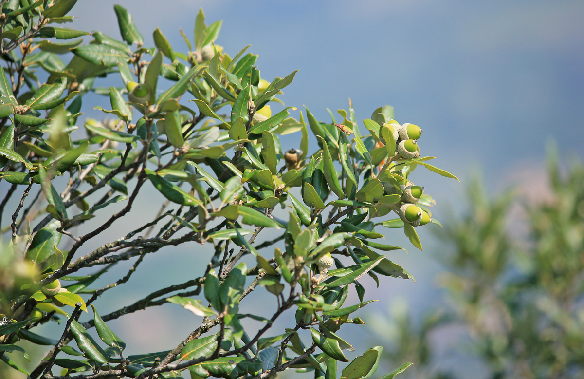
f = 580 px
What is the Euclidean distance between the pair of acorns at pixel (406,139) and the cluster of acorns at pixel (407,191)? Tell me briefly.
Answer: Roughly 3.6 centimeters in a straight line.
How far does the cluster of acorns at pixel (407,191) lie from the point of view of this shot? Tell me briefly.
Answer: 36.5 centimeters from the camera.
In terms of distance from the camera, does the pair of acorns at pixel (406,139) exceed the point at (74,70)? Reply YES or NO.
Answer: NO
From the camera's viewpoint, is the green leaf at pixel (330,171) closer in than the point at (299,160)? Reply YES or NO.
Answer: YES
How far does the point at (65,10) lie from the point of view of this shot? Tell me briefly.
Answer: I'd say 45.7 centimeters.
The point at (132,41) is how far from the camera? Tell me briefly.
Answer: Somewhere near 50.6 centimeters.
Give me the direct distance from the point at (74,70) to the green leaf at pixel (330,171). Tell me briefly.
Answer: 27.1 centimeters or so.
